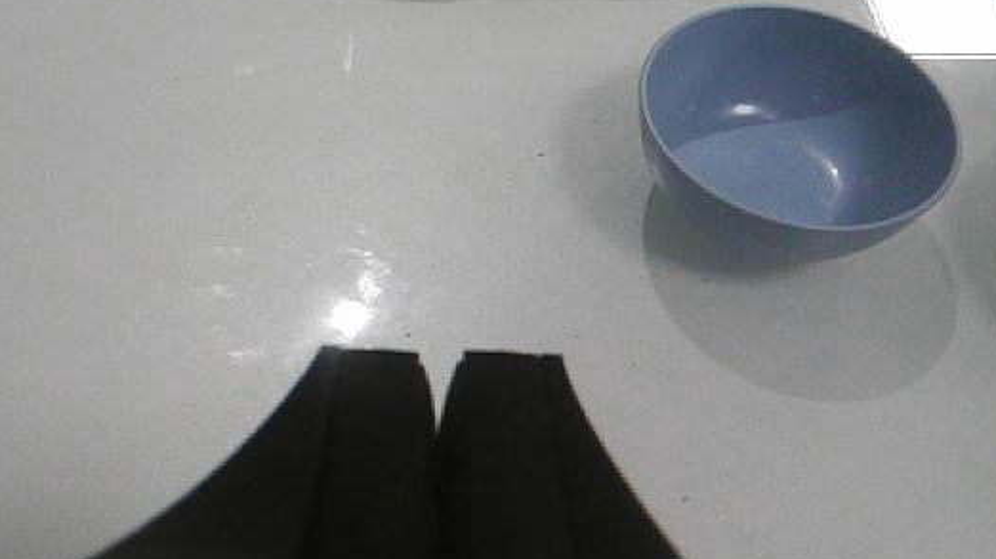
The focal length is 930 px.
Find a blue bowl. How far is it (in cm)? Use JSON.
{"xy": [798, 134], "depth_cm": 46.3}
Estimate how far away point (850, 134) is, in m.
0.450
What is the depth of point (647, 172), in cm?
45.8
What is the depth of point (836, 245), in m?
0.377
